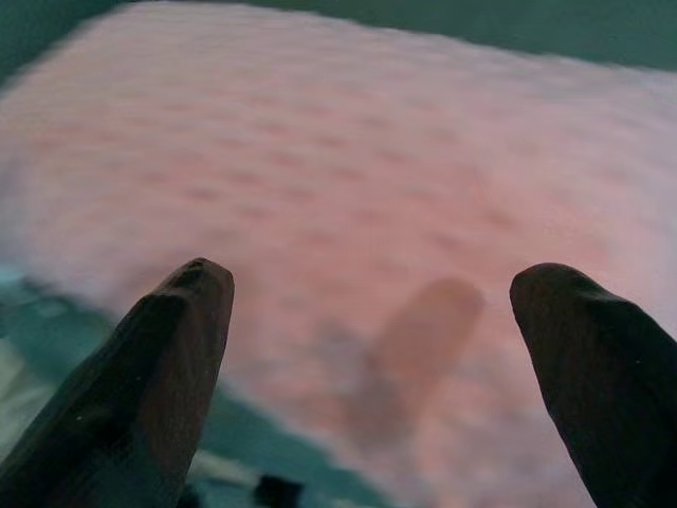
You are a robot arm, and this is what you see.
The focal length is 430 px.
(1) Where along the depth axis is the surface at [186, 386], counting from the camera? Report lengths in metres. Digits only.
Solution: 0.075
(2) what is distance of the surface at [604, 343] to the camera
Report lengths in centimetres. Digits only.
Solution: 7.0
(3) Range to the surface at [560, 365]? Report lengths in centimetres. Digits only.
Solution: 8.5
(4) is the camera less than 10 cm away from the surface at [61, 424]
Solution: yes
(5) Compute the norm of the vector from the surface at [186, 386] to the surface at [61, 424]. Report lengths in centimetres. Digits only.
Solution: 2.1
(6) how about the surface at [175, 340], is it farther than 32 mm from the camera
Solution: yes
